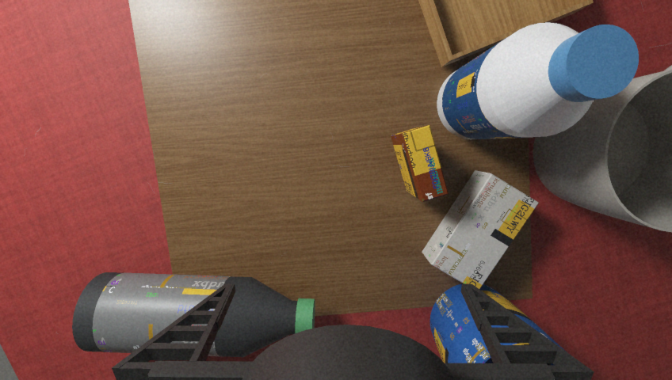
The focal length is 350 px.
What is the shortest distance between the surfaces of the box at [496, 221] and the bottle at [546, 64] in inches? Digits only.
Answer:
1.0
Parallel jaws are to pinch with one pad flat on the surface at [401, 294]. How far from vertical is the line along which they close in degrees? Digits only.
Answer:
0
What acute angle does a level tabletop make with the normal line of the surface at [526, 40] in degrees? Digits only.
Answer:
31
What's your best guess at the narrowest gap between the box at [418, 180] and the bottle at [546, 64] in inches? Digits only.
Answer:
1.0
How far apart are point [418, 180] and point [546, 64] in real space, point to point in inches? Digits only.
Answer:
3.9
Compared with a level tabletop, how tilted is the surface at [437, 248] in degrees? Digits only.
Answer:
89
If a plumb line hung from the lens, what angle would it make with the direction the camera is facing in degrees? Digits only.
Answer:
7
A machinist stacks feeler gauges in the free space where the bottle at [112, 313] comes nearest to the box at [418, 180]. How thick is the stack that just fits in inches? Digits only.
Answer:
4.6
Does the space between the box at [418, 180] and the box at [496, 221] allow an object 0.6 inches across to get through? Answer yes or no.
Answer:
Yes
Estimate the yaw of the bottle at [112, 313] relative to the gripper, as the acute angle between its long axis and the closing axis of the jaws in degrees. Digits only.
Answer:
2
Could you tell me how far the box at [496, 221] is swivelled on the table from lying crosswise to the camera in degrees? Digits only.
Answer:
59
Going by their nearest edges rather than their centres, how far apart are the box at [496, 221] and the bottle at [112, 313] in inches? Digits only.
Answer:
3.8
